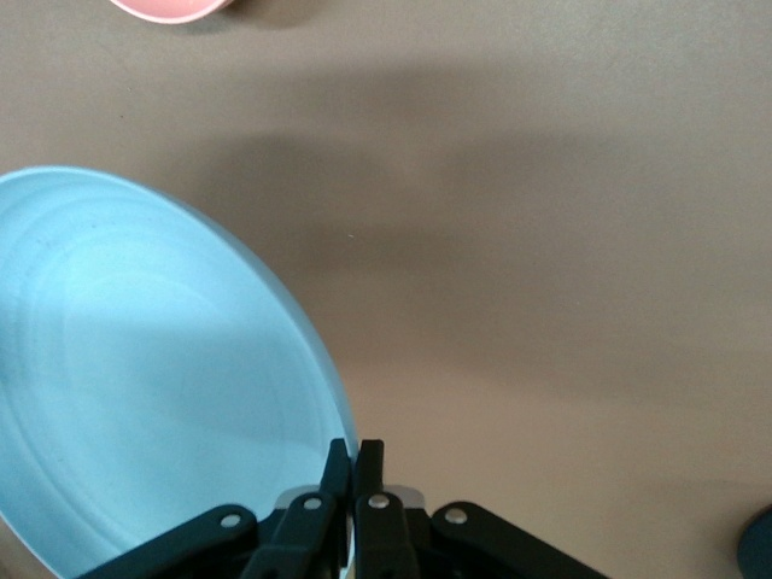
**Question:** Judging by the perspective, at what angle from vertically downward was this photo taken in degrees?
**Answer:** 29°

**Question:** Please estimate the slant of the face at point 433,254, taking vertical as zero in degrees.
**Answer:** 90°

